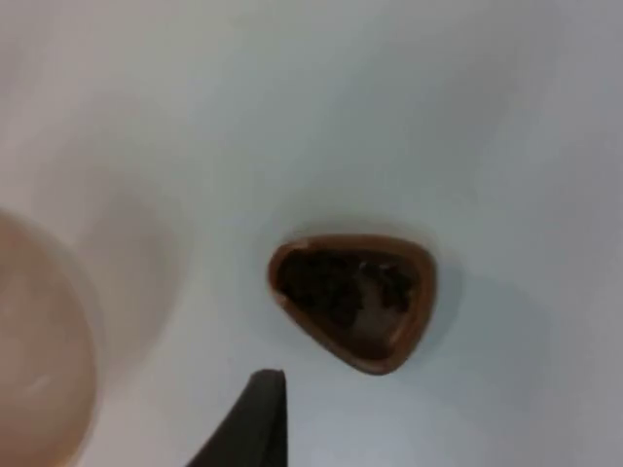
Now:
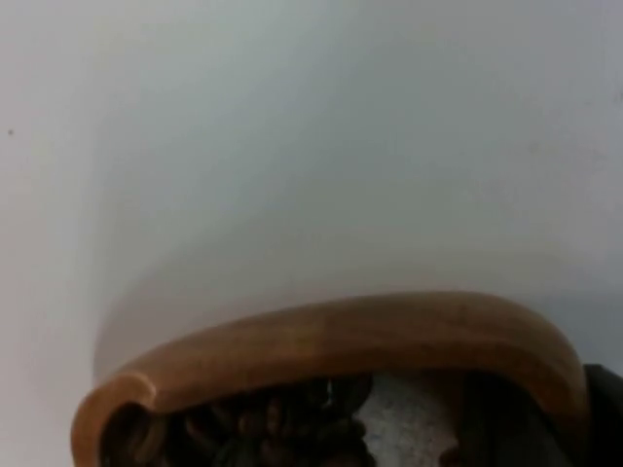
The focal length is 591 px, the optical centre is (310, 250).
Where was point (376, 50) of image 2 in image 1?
[423, 147]
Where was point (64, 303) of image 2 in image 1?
[293, 199]
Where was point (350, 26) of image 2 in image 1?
[417, 138]
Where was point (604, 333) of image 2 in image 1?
[475, 261]
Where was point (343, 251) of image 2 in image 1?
[394, 208]
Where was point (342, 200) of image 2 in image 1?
[398, 190]
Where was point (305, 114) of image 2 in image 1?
[394, 160]
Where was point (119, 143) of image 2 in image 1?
[332, 152]
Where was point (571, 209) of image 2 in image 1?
[473, 215]
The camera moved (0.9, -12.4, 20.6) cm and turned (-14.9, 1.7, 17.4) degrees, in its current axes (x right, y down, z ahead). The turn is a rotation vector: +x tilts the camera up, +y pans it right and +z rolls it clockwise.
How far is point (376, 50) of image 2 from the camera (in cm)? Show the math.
Match in image 1: (423, 147)
Lens distortion: small
Without the rotation = (423, 147) rotated by (14.9, -1.7, -17.4) degrees = (351, -50)
Disparity in y = -50 − 50 = -100 px
Pixels from centre = -50 − 250 = -300 px
Depth = (focal length × move down − pixels from centre × move ahead) / disparity = (591 × (-12.4) − (-300) × 20.6) / (-100) = (-7328.4 − (-6180)) / (-100) = -1148.4 / (-100) = 11.5 cm
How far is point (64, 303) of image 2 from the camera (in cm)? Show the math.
Match in image 1: (293, 199)
Lens distortion: small
Without the rotation = (293, 199) rotated by (14.9, -1.7, -17.4) degrees = (235, 50)
Disparity in y = 50 − 303 = -253 px
Pixels from centre = 50 − 250 = -200 px
Depth = (focal length × move down − pixels from centre × move ahead) / disparity = (591 × (-12.4) − (-200) × 20.6) / (-253) = (-7328.4 − (-4120)) / (-253) = -3208.4 / (-253) = 12.7 cm
